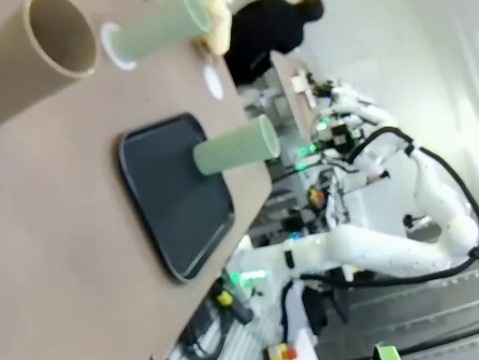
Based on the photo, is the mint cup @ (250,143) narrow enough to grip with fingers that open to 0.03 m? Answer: nope
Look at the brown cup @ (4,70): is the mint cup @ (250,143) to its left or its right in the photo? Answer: right
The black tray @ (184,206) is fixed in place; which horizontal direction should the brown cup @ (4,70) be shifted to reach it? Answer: right
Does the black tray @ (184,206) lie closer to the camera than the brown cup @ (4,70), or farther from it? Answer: farther
